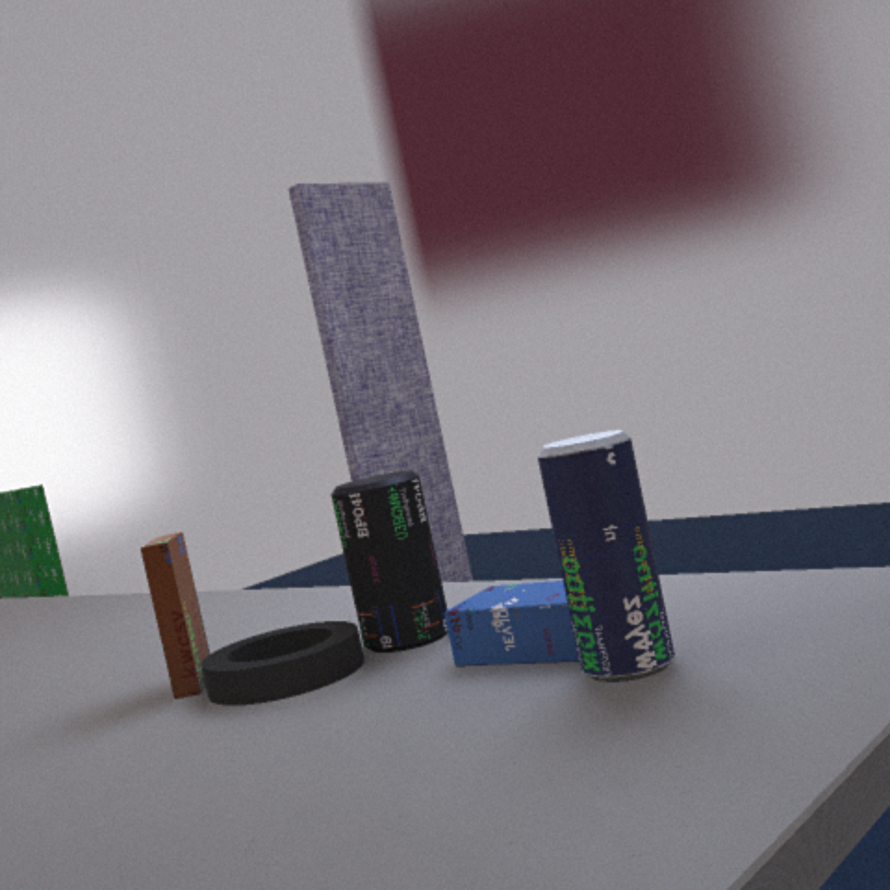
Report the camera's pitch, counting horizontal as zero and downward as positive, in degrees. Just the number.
3

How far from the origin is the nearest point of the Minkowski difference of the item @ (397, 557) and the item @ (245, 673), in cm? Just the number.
0.6

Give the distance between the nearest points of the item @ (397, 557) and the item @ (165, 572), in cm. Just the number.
11.8

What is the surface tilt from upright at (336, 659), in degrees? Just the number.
0

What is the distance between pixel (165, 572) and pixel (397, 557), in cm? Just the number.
16.4

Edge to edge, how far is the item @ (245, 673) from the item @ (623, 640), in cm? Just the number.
17.8

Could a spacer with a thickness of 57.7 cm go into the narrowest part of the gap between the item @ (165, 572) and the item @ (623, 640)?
no

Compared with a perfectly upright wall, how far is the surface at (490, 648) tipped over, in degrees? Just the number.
0

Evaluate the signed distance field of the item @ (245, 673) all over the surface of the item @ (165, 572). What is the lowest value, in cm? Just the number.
0.7

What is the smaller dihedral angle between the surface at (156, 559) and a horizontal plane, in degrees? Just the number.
90

